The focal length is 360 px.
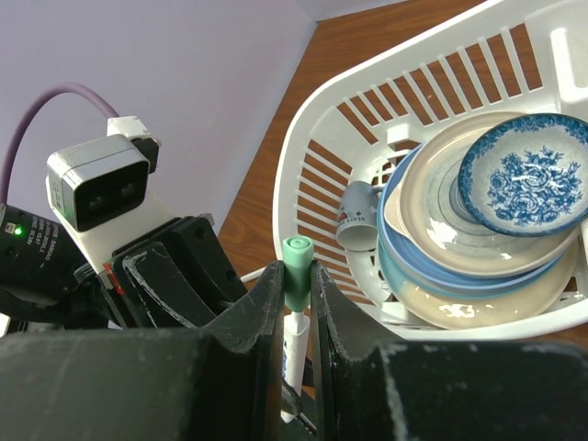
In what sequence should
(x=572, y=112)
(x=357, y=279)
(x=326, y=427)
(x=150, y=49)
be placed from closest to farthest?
(x=326, y=427), (x=572, y=112), (x=357, y=279), (x=150, y=49)

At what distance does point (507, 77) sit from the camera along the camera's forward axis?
1.519 feet

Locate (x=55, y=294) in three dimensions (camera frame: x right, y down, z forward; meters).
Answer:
(-0.165, 0.046, 0.240)

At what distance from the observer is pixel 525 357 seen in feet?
0.107

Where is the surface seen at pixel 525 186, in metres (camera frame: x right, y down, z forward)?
(0.226, -0.040, 0.359)

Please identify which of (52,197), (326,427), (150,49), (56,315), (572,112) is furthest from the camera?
(150,49)

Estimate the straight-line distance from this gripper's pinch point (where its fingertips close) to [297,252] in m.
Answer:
0.013

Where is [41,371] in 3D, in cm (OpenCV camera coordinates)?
(-2.3, 1.3, 3.2)

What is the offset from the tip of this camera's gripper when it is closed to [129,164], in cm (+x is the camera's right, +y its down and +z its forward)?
(-8.6, -4.9, 3.2)

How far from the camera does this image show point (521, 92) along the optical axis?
0.440 metres

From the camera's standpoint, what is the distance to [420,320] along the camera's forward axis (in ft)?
1.358

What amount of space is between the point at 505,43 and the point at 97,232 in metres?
0.425

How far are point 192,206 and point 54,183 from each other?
655 millimetres

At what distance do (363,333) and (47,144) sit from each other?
72.6 centimetres

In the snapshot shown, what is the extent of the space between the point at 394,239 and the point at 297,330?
27.8cm

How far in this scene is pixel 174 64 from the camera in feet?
2.342

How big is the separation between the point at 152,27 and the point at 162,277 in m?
0.656

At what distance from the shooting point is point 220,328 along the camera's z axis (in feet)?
0.265

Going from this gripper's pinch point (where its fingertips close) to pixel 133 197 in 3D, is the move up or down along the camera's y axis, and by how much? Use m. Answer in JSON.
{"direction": "up", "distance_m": 0.034}

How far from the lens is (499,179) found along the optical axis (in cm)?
37.1

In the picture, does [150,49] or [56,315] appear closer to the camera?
[56,315]

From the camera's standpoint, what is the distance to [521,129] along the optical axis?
13.47 inches

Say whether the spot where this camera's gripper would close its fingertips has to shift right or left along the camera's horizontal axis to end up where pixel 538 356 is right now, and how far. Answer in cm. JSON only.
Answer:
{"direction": "right", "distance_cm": 2.3}

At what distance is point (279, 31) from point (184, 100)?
11.40 inches

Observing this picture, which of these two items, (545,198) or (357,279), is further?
(357,279)

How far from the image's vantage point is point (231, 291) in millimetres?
219

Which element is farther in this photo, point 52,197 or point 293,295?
point 52,197
